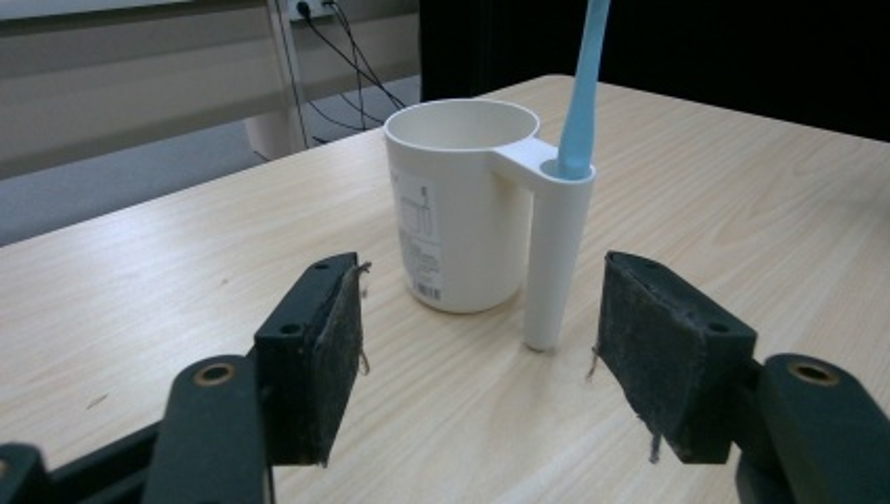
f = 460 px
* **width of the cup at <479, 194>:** 89 mm
